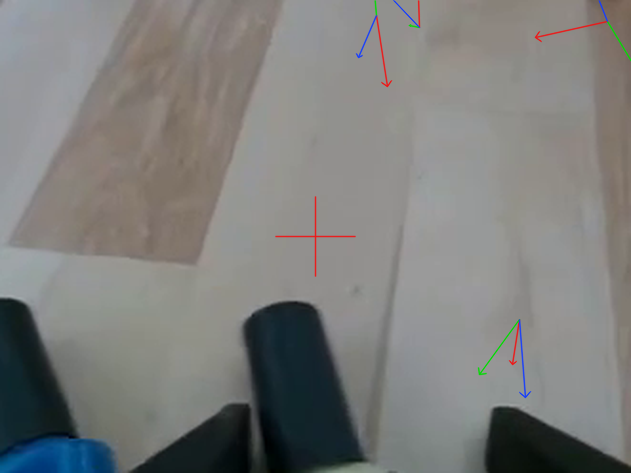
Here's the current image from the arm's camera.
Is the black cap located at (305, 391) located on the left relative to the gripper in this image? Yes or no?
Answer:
yes
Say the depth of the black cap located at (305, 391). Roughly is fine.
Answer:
roughly 10 cm
